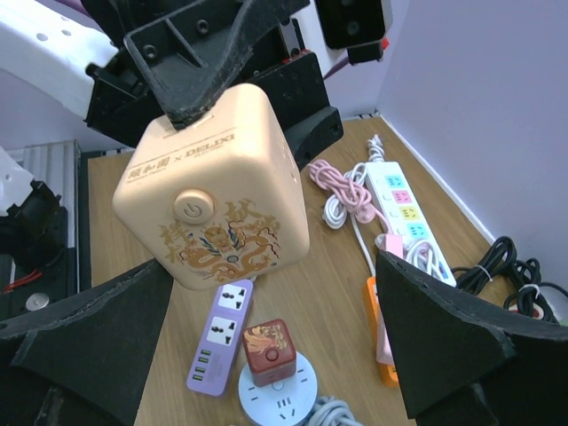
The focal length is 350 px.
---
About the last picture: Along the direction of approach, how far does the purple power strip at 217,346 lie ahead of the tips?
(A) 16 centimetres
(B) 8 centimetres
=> (B) 8 centimetres
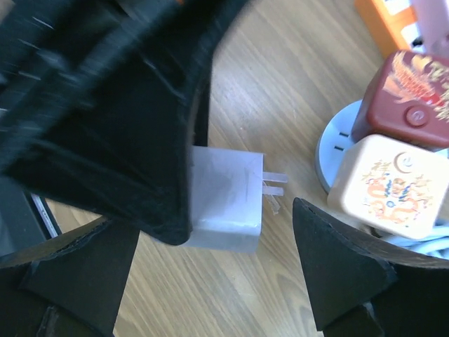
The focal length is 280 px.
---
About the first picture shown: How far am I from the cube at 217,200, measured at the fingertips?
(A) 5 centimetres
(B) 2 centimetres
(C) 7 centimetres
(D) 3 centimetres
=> (A) 5 centimetres
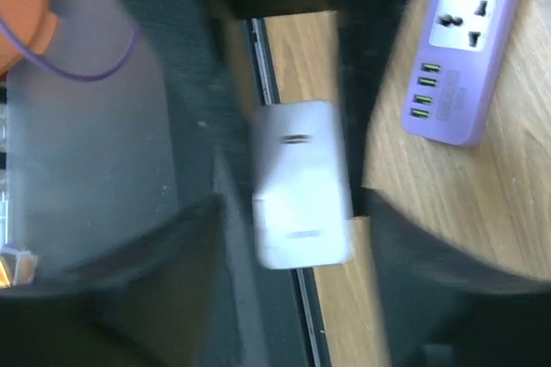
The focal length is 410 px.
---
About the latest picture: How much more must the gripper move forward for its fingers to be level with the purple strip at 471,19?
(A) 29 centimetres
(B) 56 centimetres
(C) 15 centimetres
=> (C) 15 centimetres
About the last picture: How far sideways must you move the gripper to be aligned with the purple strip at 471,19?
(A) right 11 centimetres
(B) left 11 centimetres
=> (A) right 11 centimetres
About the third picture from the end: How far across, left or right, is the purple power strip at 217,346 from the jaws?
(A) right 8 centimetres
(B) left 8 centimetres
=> (B) left 8 centimetres
